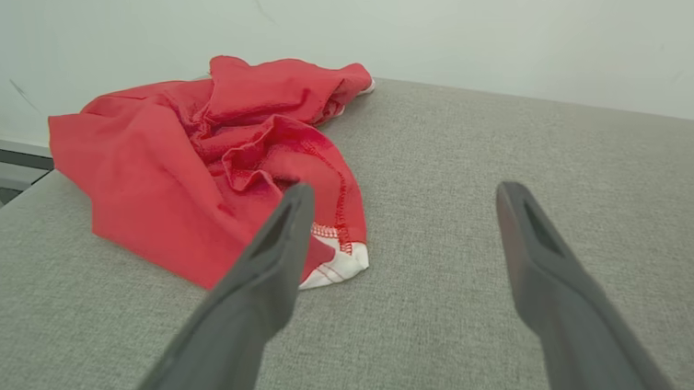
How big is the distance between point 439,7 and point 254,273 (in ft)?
1.900

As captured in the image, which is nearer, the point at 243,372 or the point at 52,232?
the point at 243,372

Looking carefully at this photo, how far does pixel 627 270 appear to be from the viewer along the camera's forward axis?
0.234m

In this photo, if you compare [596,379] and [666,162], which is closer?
[596,379]

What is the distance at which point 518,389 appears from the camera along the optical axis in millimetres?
191

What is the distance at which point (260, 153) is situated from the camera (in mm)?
290

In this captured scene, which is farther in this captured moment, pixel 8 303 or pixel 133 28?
pixel 133 28

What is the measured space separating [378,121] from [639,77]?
1.386 feet

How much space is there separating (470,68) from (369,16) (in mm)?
159

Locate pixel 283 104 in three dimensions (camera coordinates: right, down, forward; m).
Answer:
(-0.045, -0.067, 0.334)

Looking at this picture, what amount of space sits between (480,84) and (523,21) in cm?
10.1

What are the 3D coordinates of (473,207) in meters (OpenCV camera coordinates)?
(0.081, 0.008, 0.279)

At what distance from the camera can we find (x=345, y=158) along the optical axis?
330 mm

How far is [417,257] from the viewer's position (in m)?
0.249

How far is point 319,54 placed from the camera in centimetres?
65.7

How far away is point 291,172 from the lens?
0.262 metres

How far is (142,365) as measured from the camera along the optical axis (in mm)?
211

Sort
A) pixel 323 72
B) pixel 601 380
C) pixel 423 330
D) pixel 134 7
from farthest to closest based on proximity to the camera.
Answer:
pixel 134 7
pixel 323 72
pixel 423 330
pixel 601 380

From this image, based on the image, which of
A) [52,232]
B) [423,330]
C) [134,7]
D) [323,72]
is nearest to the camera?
[423,330]

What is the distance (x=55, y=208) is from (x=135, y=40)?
503 millimetres

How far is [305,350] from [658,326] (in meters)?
0.175

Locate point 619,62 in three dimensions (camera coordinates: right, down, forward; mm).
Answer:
(366, -179, 555)

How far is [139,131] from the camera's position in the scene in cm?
29.0
